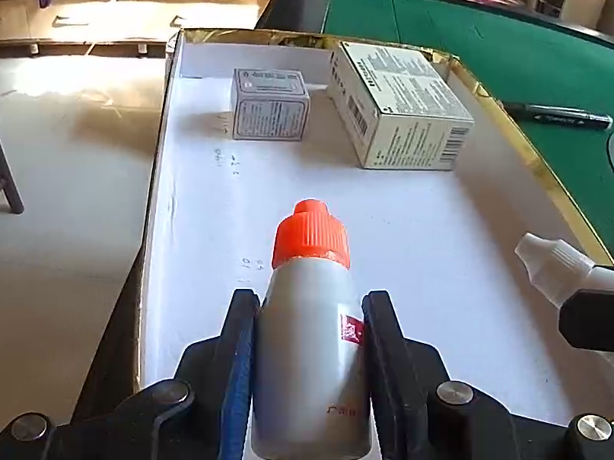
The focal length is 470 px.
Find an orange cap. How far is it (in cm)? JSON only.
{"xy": [313, 237], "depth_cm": 11.6}
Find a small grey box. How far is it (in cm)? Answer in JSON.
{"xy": [270, 104], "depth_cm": 27.8}
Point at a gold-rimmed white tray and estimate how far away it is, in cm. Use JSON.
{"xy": [529, 158], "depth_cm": 28.3}
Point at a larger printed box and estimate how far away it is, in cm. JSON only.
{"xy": [402, 115], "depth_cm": 27.0}
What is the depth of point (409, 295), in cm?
22.9
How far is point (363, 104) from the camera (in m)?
0.29
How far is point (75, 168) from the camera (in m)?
1.39
